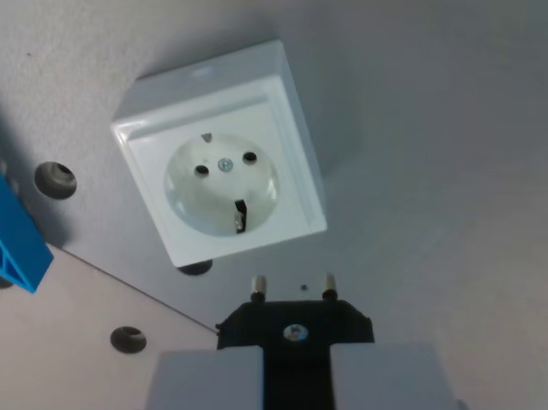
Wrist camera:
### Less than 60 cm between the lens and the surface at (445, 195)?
yep

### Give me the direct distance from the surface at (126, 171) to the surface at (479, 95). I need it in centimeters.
Somewhere around 14.7 cm.

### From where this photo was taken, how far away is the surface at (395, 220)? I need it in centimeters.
Somewhere near 26.6 cm.

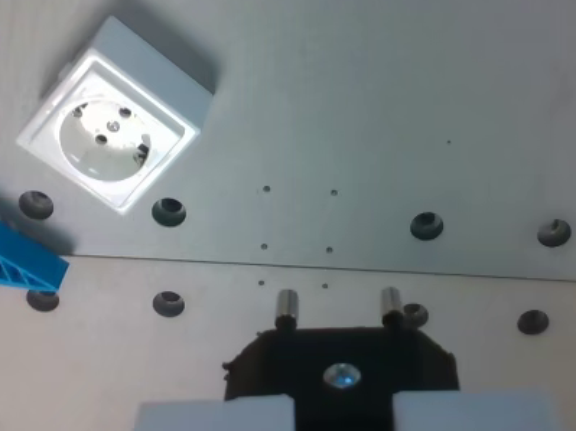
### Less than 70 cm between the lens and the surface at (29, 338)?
yep

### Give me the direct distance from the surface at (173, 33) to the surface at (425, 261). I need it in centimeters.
Somewhere around 17.8 cm.

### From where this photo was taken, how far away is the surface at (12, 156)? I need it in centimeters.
Somewhere near 45.9 cm.

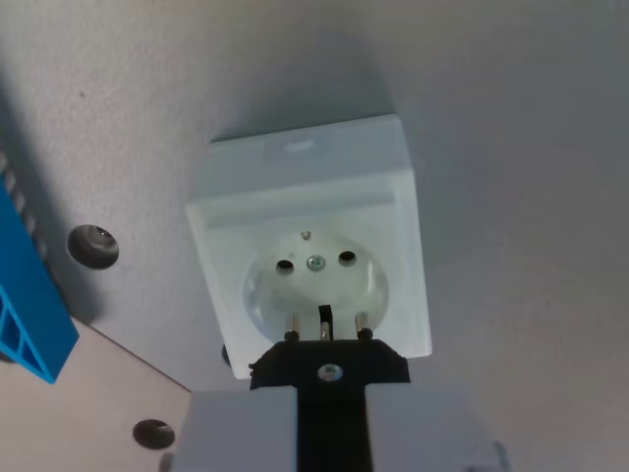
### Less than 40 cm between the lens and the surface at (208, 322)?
yep

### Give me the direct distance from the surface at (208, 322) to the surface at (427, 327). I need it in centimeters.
Somewhere around 9.1 cm.

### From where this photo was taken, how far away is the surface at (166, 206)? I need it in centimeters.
Somewhere near 20.6 cm.

